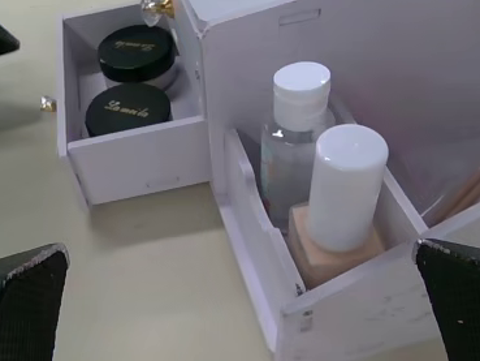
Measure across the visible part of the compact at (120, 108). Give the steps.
True size ≈ 5.3 cm
Endpoints: (87, 115), (168, 98)
Size in the image = sqrt((168 - 87)^2 + (115 - 98)^2) = 83 px
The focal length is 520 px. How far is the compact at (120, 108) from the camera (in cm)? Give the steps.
Distance = focal length * true size / size in the image = 520 * 5.3 / 83 = 33.2 cm
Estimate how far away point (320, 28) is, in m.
0.257
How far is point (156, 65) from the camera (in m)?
0.361
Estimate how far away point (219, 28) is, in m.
0.243
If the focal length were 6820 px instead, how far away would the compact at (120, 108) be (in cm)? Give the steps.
Distance = focal length * true size / size in the image = 6820 * 5.3 / 83 = 435.5 cm
